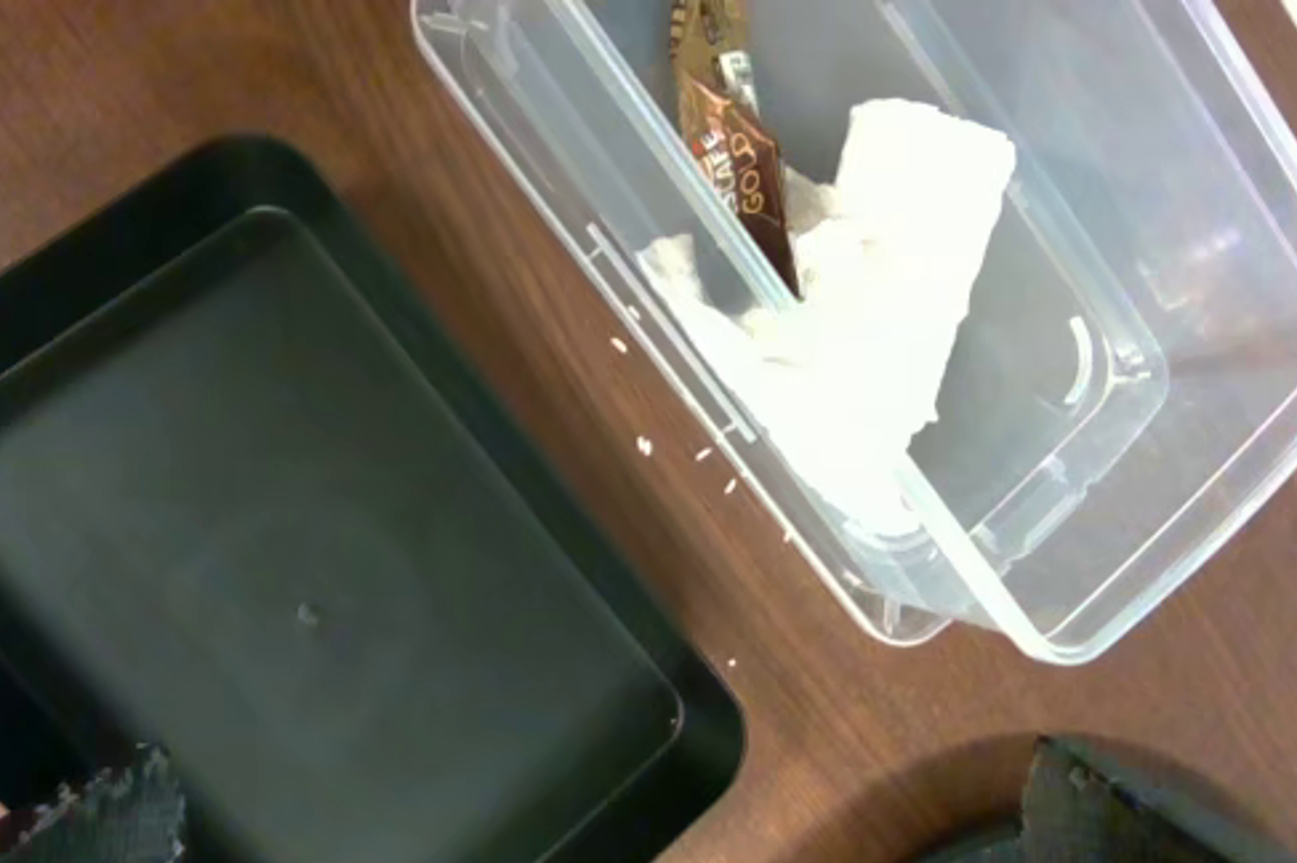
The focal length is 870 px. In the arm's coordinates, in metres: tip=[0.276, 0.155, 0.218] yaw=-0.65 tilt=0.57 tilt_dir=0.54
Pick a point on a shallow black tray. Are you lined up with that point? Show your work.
Shallow black tray: at (166, 510)
Where the gripper would land: (460, 615)
Gap right in the image: about -0.101 m
Gap up in the image: about 0.037 m
Image right, in the arm's axes = (cos(yaw), sin(yaw)) = (cos(-0.65), sin(-0.65)) = (0.796, -0.605)
Image up, in the arm's axes = (-sin(yaw), cos(yaw)) = (0.605, 0.796)
Move = gap right * image right + gap up * image up = -0.101 * (0.796, -0.605) + 0.037 * (0.605, 0.796) = (-0.058, 0.091) m
Goal = tip + move = (0.276, 0.155) + (-0.058, 0.091) = (0.218, 0.246) m
Distance to move = sqrt((-0.058)^2 + 0.091^2) = 0.108 m
Lined up (within 0.02 m)? 0.108 >= 0.02, so no
